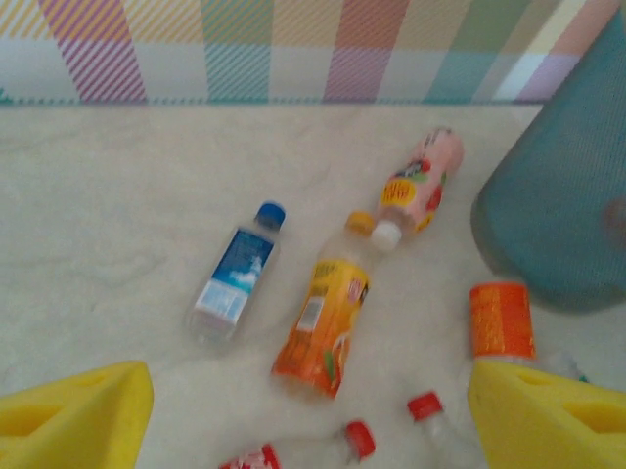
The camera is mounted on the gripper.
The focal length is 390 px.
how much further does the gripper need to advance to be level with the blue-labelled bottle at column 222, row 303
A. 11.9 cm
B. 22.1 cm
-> B
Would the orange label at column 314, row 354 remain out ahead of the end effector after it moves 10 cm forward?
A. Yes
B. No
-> A
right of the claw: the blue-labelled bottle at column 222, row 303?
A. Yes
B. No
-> B
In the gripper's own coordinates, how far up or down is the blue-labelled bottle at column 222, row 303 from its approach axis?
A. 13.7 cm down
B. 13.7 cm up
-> A
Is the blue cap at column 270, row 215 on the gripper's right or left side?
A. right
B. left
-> B
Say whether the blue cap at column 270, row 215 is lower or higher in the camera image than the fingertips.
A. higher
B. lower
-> A
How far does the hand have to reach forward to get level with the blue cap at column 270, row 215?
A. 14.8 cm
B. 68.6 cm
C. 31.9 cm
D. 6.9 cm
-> C
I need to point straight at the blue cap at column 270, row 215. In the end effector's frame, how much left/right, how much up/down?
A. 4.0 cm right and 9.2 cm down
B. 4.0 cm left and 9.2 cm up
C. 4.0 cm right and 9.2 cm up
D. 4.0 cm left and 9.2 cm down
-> D
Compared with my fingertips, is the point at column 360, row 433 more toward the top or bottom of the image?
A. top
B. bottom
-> B
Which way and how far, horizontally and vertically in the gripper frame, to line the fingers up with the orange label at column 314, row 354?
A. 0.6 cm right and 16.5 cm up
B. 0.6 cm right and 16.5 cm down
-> B
